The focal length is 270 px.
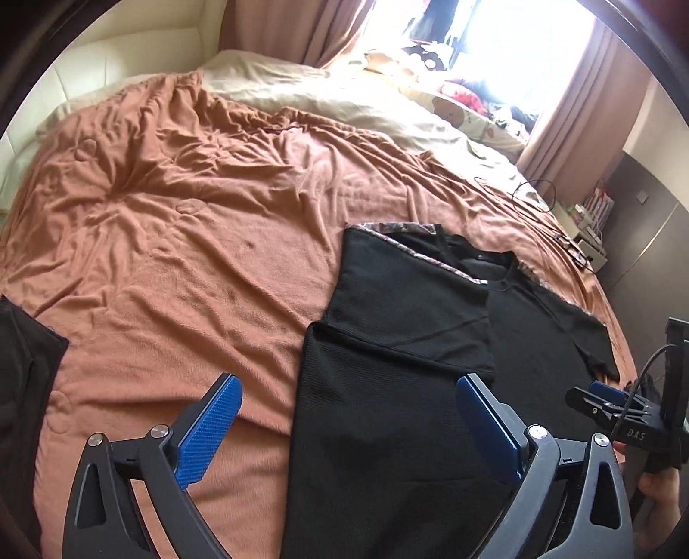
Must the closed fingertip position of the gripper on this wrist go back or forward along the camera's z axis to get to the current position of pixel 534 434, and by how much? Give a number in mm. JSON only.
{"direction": "back", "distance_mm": 68}

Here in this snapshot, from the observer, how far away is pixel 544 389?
0.31 metres

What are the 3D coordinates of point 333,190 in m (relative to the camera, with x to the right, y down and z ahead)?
(-0.022, -0.199, 0.452)

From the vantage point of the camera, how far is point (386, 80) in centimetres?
104.6

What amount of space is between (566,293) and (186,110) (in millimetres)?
1087

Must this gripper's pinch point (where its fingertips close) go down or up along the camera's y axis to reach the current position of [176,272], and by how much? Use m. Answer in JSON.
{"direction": "up", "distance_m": 0.069}

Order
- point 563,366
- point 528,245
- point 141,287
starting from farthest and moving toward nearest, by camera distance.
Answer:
point 528,245, point 563,366, point 141,287

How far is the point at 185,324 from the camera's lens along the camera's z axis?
244 mm

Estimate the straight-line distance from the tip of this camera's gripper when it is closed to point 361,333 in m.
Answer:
0.17

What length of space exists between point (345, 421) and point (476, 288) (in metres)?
0.30

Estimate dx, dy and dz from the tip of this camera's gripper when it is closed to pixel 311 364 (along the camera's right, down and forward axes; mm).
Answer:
(-34, 31, 126)

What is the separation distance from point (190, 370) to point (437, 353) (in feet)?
0.91

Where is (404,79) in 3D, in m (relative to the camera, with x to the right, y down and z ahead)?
(0.327, -1.233, 1.074)

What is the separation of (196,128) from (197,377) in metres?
0.58

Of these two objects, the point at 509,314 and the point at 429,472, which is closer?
the point at 429,472

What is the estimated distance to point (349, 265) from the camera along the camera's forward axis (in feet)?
1.18

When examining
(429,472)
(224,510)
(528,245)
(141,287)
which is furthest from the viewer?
(528,245)

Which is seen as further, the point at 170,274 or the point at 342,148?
the point at 342,148

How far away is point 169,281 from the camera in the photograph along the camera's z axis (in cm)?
28.0

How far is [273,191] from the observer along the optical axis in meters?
0.42

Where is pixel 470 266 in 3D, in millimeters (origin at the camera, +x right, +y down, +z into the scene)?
(224, -59, 437)

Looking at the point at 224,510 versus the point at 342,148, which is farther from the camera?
the point at 342,148

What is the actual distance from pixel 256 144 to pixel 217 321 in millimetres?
458

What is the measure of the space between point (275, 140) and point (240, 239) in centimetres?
34.8

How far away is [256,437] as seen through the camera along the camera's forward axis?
204mm

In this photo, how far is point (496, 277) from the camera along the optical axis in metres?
0.45

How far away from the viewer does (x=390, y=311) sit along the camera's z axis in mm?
328
